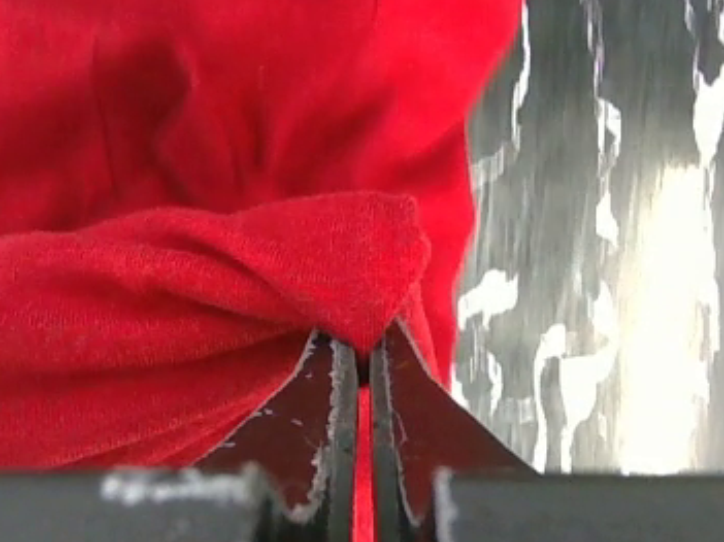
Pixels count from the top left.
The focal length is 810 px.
Operator: The spot at pixel column 289, row 254 further away than the spot at pixel column 54, row 172?
(A) Yes
(B) No
Robot: (B) No
Operator: The spot at pixel column 242, row 299 further away than the spot at pixel column 685, row 91?
(A) No
(B) Yes
Robot: (A) No
Operator: Judging from the image, how far is the spot at pixel column 595, row 421 from the spot at pixel column 242, row 299?
(A) 5.0 inches
(B) 8.0 inches
(C) 12.9 inches
Robot: (B) 8.0 inches
Operator: What is the distance between the camera and the spot at pixel column 595, row 421?
(A) 6.6 inches
(B) 2.1 inches
(C) 3.7 inches
(D) 11.8 inches
Robot: (D) 11.8 inches
Operator: At what distance from the camera does the spot at pixel column 496, row 402 appear?
(A) 18.7 inches
(B) 11.6 inches
(C) 30.2 inches
(D) 48.6 inches
Robot: (B) 11.6 inches
Operator: Checking: how far is the spot at pixel column 638, row 209 from my camera right now?
(A) 7.0 inches
(B) 11.1 inches
Robot: (B) 11.1 inches
Operator: How far from the spot at pixel column 496, row 402 is the spot at pixel column 638, row 209?
(A) 3.4 inches
(B) 10.6 inches
(C) 6.0 inches
Robot: (A) 3.4 inches
